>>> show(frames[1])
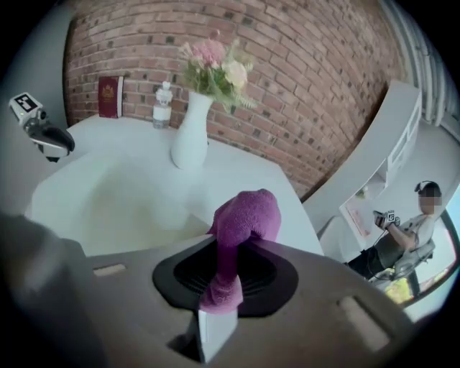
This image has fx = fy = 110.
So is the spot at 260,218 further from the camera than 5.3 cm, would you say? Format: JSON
{"answer": true}
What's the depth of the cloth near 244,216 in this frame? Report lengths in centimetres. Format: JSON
{"answer_cm": 9.3}
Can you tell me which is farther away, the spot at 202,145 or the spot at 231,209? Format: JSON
{"answer": "spot at 202,145"}
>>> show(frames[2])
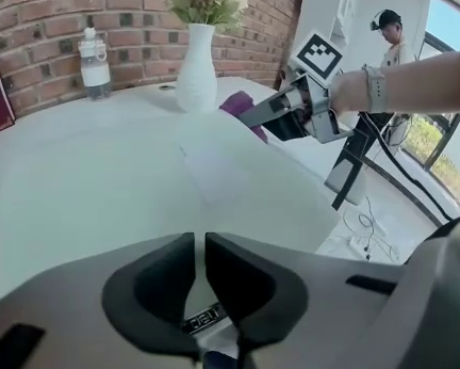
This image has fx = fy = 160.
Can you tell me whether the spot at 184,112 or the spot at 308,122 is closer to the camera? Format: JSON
{"answer": "spot at 308,122"}
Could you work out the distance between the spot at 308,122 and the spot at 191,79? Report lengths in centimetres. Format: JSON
{"answer_cm": 24.8}
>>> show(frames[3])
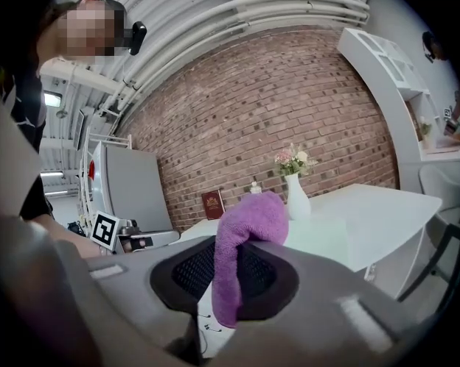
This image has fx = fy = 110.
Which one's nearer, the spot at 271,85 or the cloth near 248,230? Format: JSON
{"answer": "cloth near 248,230"}
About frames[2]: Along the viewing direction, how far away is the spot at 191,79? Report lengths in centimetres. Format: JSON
{"answer_cm": 29.3}
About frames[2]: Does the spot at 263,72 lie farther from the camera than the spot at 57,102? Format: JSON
{"answer": true}
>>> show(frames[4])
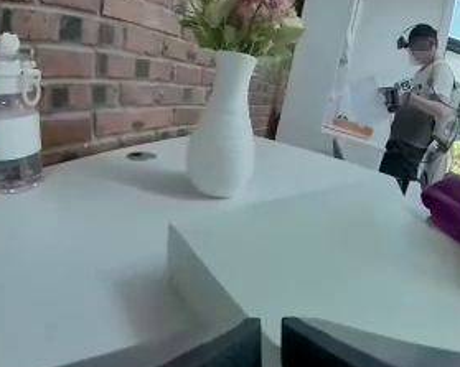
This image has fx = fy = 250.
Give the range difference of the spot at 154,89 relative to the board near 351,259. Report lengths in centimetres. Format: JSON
{"answer_cm": 43.9}
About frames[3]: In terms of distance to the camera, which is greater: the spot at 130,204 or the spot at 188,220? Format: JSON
{"answer": "spot at 188,220"}
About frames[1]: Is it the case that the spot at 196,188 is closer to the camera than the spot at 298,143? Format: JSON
{"answer": true}
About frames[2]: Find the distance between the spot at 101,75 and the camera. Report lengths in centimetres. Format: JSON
{"answer_cm": 28.3}
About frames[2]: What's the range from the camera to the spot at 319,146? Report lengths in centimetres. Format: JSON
{"answer_cm": 38.7}
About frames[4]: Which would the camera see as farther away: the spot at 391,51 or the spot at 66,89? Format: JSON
{"answer": "spot at 391,51"}
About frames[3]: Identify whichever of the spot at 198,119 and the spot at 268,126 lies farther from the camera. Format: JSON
{"answer": "spot at 198,119"}
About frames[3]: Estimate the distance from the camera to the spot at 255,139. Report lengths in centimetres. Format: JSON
{"answer_cm": 76.8}
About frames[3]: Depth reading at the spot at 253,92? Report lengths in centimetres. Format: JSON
{"answer_cm": 73.2}
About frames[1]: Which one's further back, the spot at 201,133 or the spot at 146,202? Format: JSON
{"answer": "spot at 201,133"}
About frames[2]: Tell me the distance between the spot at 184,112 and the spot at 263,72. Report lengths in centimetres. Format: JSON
{"answer_cm": 91.8}
